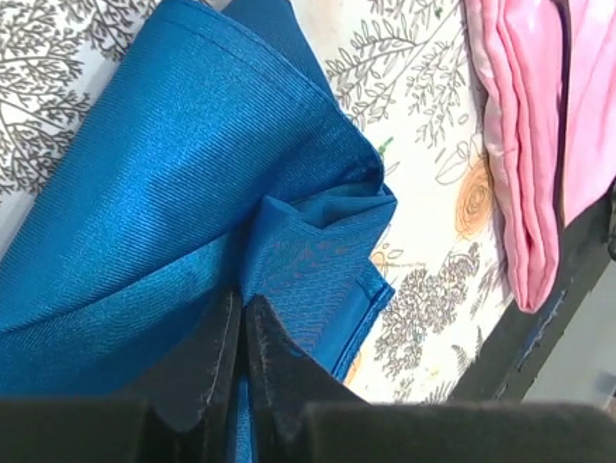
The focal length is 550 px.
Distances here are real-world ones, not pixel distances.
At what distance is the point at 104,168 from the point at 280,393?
0.178ft

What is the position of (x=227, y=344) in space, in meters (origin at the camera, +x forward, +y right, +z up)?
(0.102, -0.015, -0.021)

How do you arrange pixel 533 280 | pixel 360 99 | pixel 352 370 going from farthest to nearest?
1. pixel 533 280
2. pixel 352 370
3. pixel 360 99

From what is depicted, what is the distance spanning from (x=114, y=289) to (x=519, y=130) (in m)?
0.193

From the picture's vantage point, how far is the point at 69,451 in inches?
1.17

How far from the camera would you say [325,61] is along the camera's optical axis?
0.159m

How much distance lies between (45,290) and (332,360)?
0.350ft

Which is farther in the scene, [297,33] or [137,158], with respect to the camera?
[297,33]

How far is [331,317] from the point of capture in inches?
6.75

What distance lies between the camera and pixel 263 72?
0.367ft

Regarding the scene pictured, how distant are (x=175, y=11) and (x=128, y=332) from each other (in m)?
0.067

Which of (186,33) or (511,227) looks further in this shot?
(511,227)

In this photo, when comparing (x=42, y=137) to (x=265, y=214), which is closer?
(x=42, y=137)

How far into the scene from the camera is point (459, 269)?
0.898 ft

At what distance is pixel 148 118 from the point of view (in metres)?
0.103

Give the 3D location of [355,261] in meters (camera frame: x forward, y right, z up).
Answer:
(0.163, 0.013, -0.009)

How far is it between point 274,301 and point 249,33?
0.068 m

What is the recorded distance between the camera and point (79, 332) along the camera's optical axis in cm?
10.8

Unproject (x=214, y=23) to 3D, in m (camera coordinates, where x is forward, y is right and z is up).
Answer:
(0.104, -0.018, 0.040)

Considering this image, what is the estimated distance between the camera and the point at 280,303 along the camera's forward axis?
0.481 ft

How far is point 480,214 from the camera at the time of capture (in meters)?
0.272

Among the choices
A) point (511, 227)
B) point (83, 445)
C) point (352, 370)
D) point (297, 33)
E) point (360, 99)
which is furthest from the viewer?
point (511, 227)

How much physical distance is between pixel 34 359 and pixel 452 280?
0.208 meters
